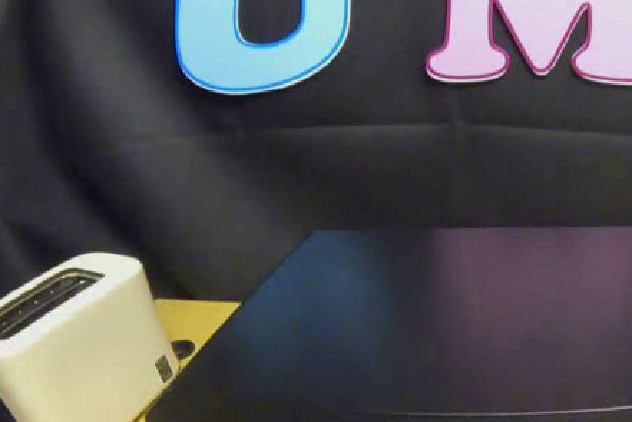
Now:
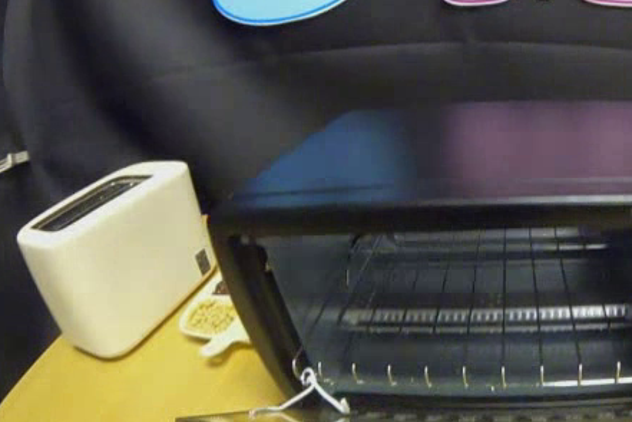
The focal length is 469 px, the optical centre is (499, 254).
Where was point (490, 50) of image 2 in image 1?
[479, 135]
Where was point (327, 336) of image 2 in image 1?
out of view
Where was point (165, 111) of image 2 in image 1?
[127, 183]
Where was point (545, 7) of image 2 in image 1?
[540, 86]
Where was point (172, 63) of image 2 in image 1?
[137, 129]
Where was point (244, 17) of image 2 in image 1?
[211, 84]
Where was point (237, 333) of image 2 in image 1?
out of view
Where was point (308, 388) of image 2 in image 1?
out of view
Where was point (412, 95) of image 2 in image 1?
[391, 181]
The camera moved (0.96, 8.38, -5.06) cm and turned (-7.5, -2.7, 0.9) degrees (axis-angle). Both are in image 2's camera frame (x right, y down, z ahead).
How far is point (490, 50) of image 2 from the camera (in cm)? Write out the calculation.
Match in image 1: (479, 135)
Lens distortion: too large to triangulate
Depth by eye ≈ 67.6 cm
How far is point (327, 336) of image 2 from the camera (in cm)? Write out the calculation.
Match in image 1: out of view, so can't triangulate
Depth by eye ≈ 30.7 cm
